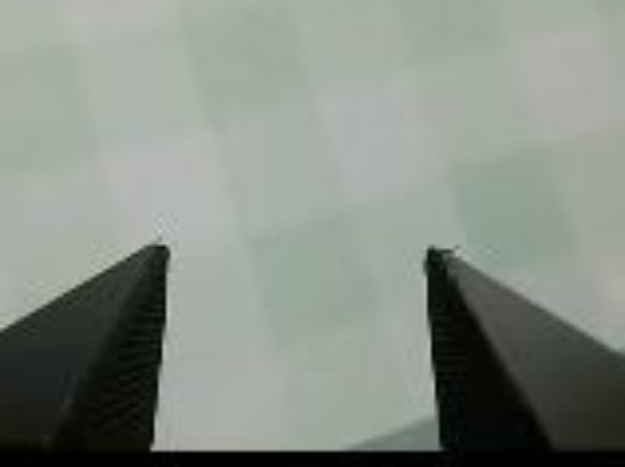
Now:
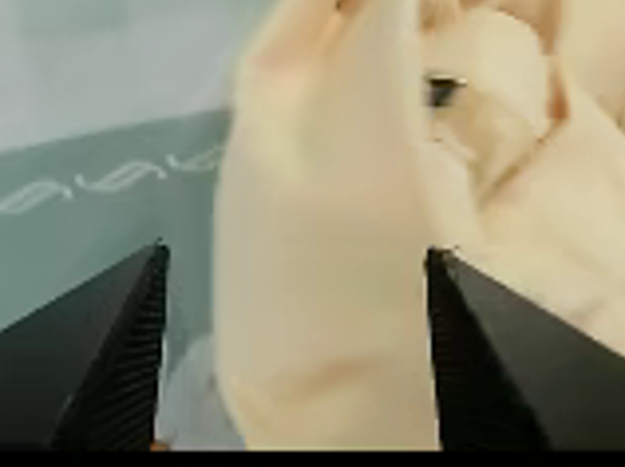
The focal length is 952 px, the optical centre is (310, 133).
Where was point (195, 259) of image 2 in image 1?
out of view
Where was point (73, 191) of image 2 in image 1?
out of view
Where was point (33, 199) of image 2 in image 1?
out of view
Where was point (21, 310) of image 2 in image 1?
out of view
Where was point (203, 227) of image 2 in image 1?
out of view
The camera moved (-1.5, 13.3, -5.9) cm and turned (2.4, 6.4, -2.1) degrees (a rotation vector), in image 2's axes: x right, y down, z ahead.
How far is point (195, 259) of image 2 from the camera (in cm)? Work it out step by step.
Same point in image 1: out of view, so can't triangulate
Estimated depth ≈ 35.3 cm
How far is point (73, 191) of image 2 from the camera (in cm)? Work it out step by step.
Same point in image 1: out of view, so can't triangulate
Estimated depth ≈ 34.4 cm
